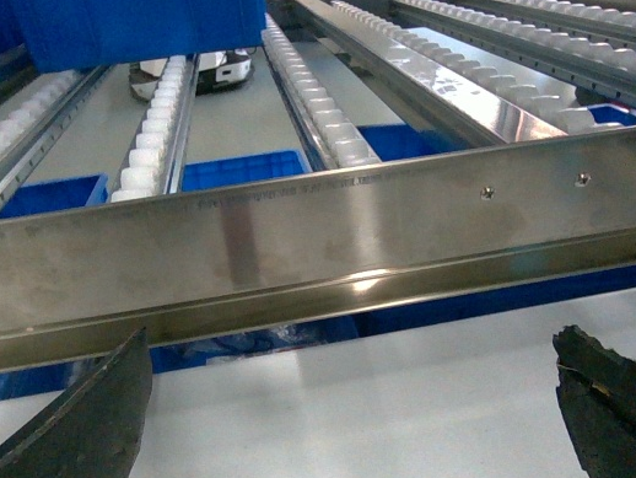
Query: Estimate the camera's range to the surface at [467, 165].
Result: Roughly 10.2 in
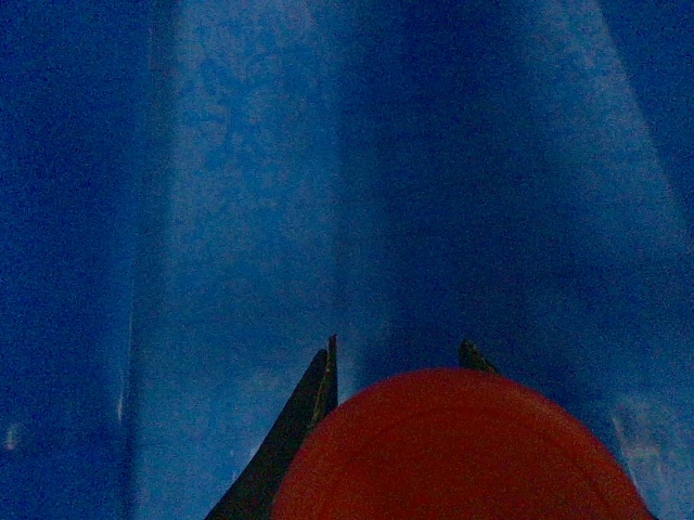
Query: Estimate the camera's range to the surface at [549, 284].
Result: Roughly 7.5 in
